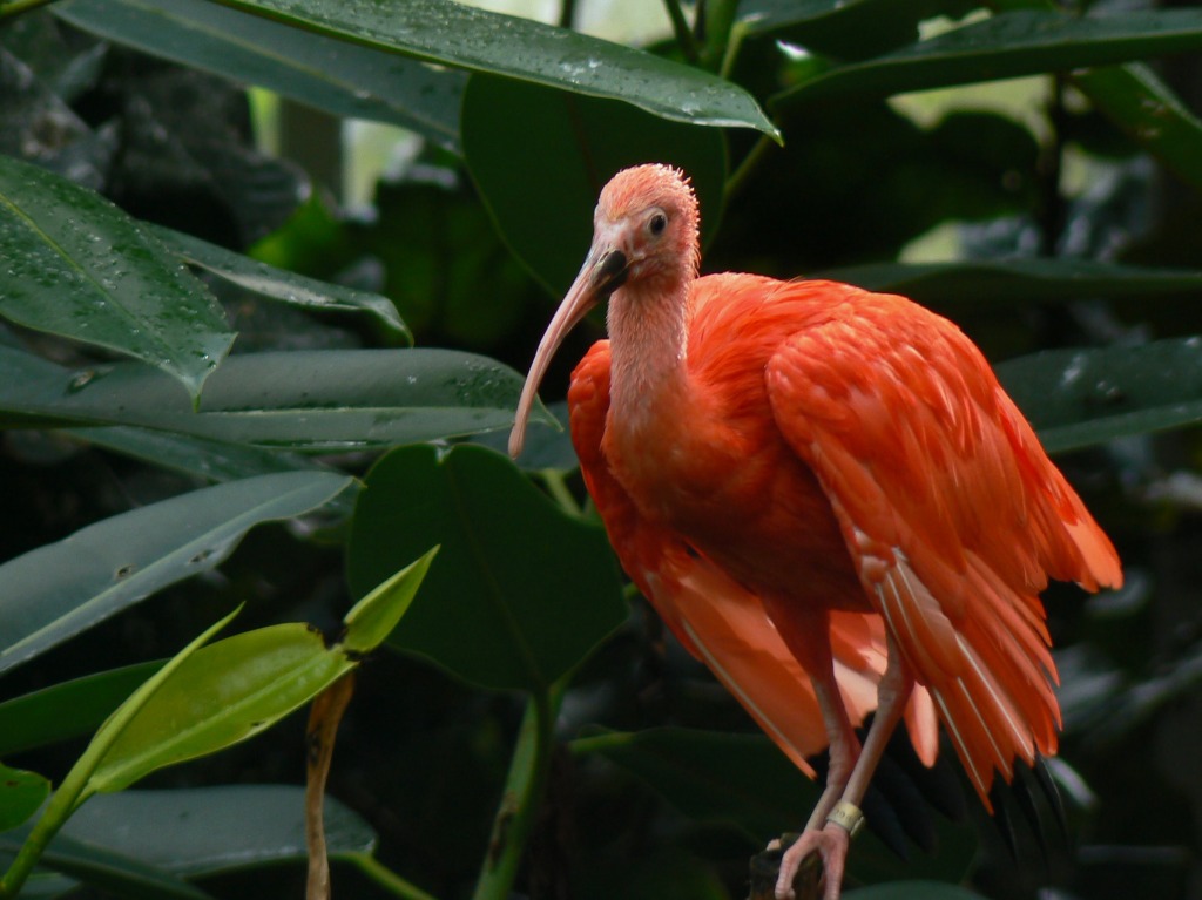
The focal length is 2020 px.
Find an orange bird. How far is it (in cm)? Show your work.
Position in the image: (822, 502)
Opposite edges: (594, 214), (1027, 760)
Span in the image = √((1027 − 594)² + (760 − 214)²) = 697 px
Real span ≈ 36.9 cm
Depth = focal length × real span ÷ span in the image = 2020 × 36.9 ÷ 697 = 106.9 cm
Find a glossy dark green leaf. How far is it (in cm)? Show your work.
Position in the image: (213, 829)
Opposite edges: (66, 826), (373, 833)
Span in the image = √((373 − 66)² + (833 − 826)²) = 307 px
Real span ≈ 15.8 cm
Depth = focal length × real span ÷ span in the image = 2020 × 15.8 ÷ 307 = 104.0 cm
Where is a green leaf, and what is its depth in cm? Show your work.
Position in the image: (242, 688)
Opposite edges: (88, 779), (434, 550)
Span in the image = √((434 − 88)² + (779 − 550)²) = 415 px
Real span ≈ 15.5 cm
Depth = focal length × real span ÷ span in the image = 2020 × 15.5 ÷ 415 = 75.4 cm
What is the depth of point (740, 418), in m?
1.072
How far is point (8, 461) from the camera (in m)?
1.277
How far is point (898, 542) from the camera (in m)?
1.009
